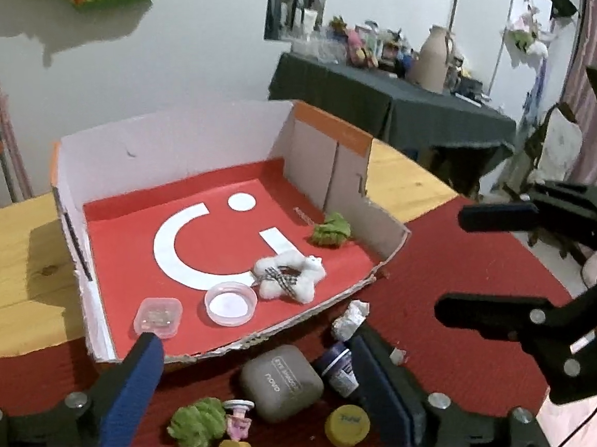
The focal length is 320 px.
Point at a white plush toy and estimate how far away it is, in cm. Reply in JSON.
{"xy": [274, 281], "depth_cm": 25.8}
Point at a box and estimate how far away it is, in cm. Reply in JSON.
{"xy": [171, 202], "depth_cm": 35.3}
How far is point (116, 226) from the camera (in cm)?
31.8
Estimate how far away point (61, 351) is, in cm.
20.8
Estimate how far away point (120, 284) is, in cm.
26.2
